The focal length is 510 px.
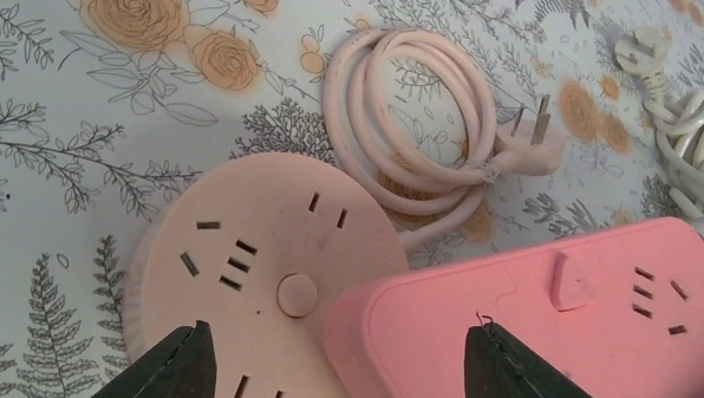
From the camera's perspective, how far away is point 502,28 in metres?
0.328

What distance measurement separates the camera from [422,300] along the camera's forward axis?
0.139 meters

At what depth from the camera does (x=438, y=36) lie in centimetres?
26.9

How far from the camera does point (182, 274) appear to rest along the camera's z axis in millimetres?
146

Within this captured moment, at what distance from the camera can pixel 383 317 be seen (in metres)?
0.133

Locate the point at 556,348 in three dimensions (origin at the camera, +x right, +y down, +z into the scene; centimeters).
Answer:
(5.8, 4.2, 14.9)

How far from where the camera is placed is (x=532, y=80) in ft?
1.091

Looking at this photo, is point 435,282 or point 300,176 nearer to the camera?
point 435,282

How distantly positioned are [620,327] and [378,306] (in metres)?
0.079

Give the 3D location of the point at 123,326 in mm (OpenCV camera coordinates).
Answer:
(-74, 41, 164)

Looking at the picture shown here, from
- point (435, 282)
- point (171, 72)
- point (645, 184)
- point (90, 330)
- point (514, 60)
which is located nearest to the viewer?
point (435, 282)

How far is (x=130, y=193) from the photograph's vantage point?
17.7 centimetres

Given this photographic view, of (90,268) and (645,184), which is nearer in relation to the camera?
(90,268)

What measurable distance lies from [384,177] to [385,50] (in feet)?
0.203

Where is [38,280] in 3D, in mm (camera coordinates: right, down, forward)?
(-98, 25, 156)

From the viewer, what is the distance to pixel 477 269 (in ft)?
0.485

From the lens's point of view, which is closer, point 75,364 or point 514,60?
point 75,364

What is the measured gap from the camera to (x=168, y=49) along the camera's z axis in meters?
0.198

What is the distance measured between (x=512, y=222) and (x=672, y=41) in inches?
12.69

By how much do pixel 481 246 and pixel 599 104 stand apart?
6.98 inches

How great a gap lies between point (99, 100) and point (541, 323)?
0.537 ft

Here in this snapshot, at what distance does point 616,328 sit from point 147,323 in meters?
0.137

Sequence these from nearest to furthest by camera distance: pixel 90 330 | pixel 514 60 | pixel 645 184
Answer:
pixel 90 330, pixel 514 60, pixel 645 184
